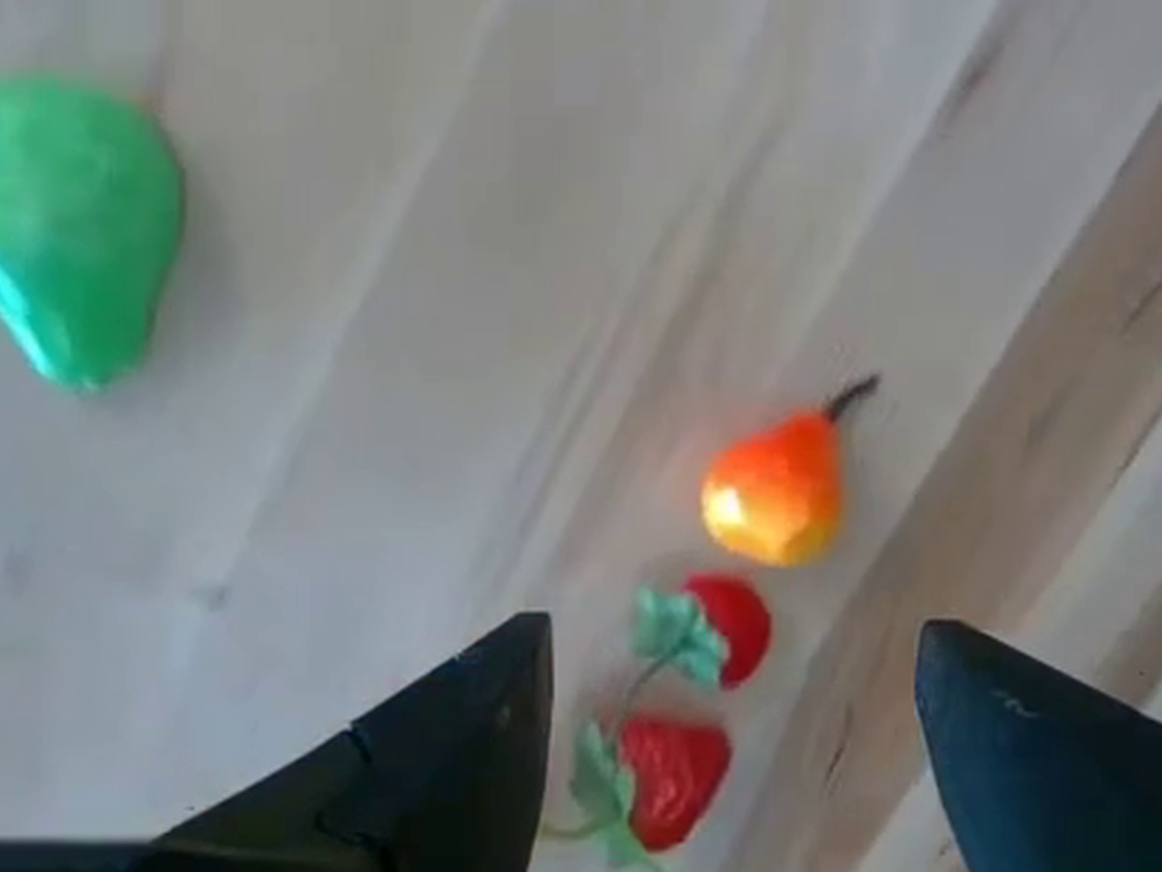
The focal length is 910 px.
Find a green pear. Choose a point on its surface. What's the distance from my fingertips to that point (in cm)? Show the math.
Where the fingertips would meet: pixel (734, 673), depth ≈ 11.0 cm
Green pear: pixel (49, 181), depth ≈ 17.3 cm
Ahead = object depth - fingertip depth = 17.3 - 11.0 = 6.3 cm
Right of the fingertips ≈ -12.5 cm
Down from the fingertips ≈ -8.3 cm
Distance = √(ahead² + right² + down²) = √(6.3² + (-12.5)² + (-8.3)²) = 16.3 cm
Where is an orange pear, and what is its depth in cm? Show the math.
Location: (772, 490)
Edge pixels: (729, 445), (843, 476)
Size in the image = √((843 - 729)² + (476 - 445)²) = 118 px
Actual size ≈ 2.5 cm
Depth = focal length × actual size / size in the image = 910 × 2.5 / 118 = 19.3 cm
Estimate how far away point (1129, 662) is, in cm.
23.7
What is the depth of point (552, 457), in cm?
21.2
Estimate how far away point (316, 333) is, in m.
0.20
